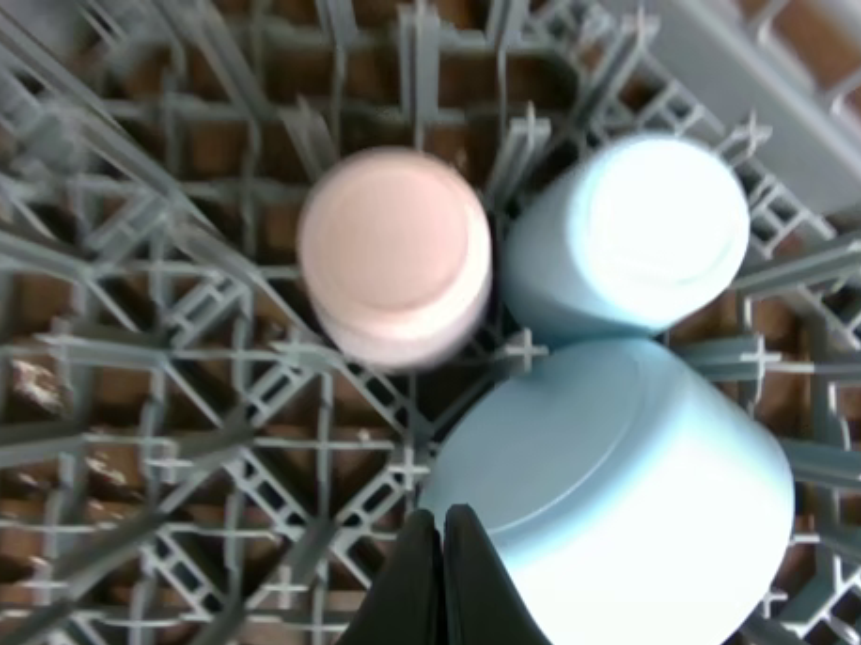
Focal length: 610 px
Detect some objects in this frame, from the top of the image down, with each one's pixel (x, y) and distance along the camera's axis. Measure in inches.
- light blue cup: [645, 232]; 7.1 in
- white plastic cup: [393, 247]; 7.1 in

